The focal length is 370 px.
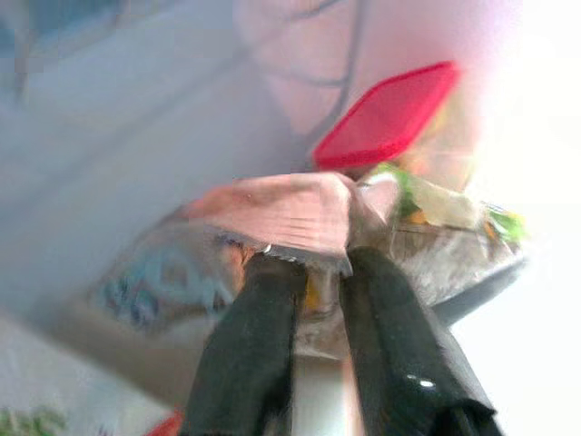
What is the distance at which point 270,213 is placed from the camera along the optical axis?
3.97 inches

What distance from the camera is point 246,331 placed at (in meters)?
0.064

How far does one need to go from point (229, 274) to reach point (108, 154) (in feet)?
0.404

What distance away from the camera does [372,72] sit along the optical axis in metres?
0.241

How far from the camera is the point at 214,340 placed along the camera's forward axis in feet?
0.212

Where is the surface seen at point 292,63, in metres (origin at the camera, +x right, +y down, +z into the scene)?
(0.000, -0.107, 0.250)

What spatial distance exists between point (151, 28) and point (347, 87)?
13.0 cm

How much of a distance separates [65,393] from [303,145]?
196mm

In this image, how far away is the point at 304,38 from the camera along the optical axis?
24.2cm

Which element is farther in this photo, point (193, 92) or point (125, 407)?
point (193, 92)

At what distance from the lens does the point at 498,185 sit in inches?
8.44

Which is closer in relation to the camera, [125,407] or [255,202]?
[255,202]

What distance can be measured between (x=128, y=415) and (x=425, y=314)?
128mm

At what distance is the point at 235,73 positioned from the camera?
0.234 m

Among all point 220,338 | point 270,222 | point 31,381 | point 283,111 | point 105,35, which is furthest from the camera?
point 283,111

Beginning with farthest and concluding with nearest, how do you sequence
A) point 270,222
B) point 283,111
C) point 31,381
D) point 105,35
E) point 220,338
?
point 283,111
point 105,35
point 31,381
point 270,222
point 220,338

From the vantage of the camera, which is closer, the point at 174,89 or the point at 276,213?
the point at 276,213

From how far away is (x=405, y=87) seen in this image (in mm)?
231

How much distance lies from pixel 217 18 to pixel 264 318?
21.8cm

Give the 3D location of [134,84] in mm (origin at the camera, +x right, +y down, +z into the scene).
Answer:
(-86, -74, 200)

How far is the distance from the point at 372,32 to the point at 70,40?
0.550 feet

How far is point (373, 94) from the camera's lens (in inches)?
9.98

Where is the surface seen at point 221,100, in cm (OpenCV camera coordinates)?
(-4.5, -7.5, 23.0)
